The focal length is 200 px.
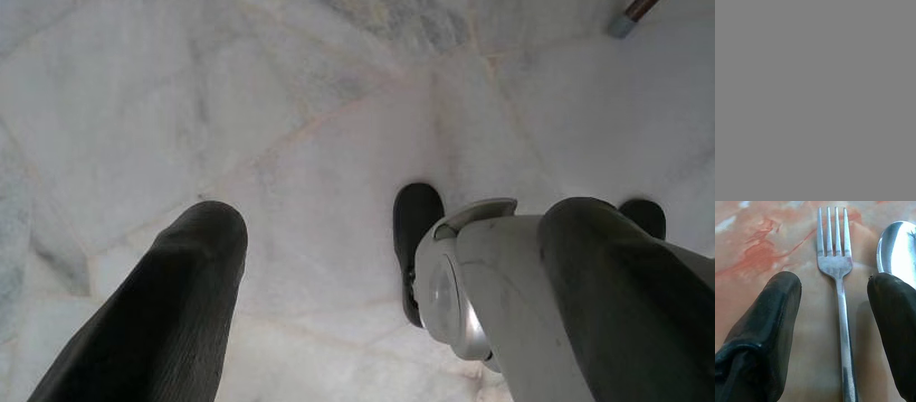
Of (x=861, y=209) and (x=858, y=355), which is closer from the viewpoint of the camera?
(x=858, y=355)

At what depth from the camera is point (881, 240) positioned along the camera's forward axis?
121 millimetres

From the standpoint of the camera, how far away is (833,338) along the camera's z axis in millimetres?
102

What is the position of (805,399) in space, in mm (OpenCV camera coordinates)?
(-5, 44, 87)

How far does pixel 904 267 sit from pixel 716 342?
11.3 cm

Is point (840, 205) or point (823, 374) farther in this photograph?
point (840, 205)

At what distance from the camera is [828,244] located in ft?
0.46

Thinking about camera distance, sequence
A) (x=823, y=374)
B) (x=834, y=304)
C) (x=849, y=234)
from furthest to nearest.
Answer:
(x=849, y=234) > (x=834, y=304) > (x=823, y=374)

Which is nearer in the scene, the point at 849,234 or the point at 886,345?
the point at 886,345

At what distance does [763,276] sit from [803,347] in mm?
56

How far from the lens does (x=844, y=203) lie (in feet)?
0.55

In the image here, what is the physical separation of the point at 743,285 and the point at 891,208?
0.462 ft

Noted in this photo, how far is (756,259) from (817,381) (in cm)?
9.1

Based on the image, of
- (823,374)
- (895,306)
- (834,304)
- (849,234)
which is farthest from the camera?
(849,234)

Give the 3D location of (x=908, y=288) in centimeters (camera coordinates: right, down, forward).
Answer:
(3.6, -0.5, 7.3)

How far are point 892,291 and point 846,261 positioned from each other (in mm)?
59

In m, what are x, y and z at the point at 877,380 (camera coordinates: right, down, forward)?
(0.029, 0.038, 0.089)

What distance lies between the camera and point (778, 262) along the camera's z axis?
134mm

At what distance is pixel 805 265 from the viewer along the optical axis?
132 mm

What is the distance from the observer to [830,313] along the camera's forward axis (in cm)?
11.0

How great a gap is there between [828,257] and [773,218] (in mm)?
62

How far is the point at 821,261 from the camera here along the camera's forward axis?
132 millimetres

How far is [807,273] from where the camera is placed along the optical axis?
0.419 feet
